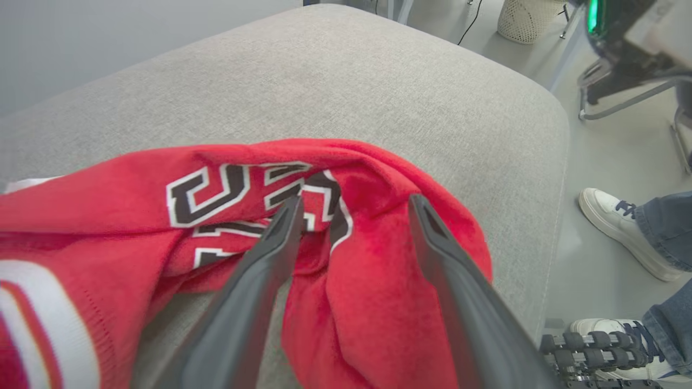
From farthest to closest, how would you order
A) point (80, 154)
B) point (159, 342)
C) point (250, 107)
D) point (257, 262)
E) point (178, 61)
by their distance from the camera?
point (178, 61) → point (250, 107) → point (80, 154) → point (159, 342) → point (257, 262)

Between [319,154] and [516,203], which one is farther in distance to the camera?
[516,203]

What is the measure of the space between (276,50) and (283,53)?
0.011 m

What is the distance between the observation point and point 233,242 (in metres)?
0.134

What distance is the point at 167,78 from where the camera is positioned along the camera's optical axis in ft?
0.864

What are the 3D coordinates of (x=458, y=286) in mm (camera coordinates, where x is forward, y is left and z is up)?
(69, -30, -27)

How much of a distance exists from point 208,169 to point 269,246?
7.4cm

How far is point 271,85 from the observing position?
0.905 feet

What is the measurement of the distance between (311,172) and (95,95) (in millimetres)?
235

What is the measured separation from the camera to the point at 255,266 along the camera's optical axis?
7.5cm

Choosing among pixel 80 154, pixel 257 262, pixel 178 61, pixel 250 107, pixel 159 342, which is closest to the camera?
pixel 257 262

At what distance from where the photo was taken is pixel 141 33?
418 millimetres

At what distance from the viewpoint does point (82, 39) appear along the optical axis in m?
0.364

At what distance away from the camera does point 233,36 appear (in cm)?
34.4

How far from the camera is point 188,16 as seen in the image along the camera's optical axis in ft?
1.515

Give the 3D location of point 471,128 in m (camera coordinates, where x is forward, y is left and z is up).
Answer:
(0.253, -0.122, 0.056)

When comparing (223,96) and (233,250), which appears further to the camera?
(223,96)

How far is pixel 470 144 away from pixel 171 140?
0.251 m

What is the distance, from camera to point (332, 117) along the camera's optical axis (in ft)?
0.796

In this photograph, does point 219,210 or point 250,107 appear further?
point 250,107

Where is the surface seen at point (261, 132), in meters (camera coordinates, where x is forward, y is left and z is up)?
(0.225, 0.071, 0.046)

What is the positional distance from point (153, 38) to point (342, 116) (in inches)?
16.61
